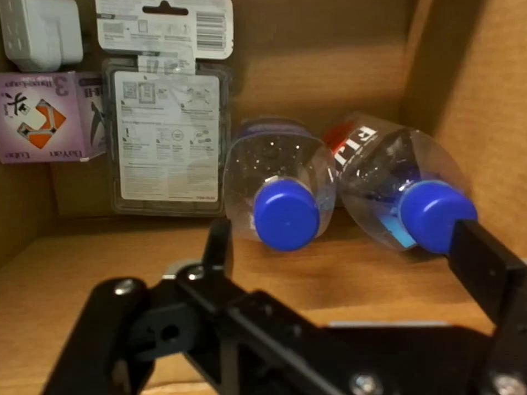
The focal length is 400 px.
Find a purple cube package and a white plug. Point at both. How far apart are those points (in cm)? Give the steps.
Purple cube package: pixel (44, 106), depth ~ 27.4 cm
White plug: pixel (39, 19), depth ~ 26.4 cm
Offset across the image ~ 5.5 cm
Depth offset = 27.4 - 26.4 = 1.0 cm
Total distance = sqrt(offset across the image**2 + depth offset**2) = sqrt(5.5**2 + 1.0**2) = 5.6 cm
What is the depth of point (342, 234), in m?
0.312
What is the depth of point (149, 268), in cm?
27.1
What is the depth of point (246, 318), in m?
0.089
